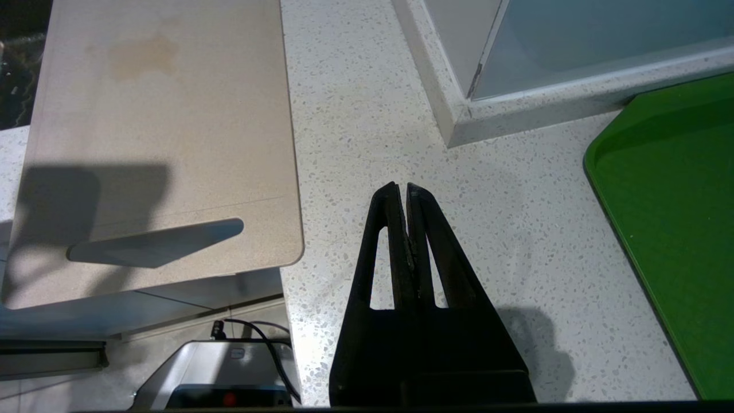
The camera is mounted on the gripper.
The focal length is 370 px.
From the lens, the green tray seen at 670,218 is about 35.0 cm away.
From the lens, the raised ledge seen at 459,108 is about 33.0 cm away.
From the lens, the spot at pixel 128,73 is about 40.4 cm away.
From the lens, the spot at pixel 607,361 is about 30.8 cm away.
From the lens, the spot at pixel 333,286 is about 33.3 cm away.
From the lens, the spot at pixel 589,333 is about 31.6 cm away.
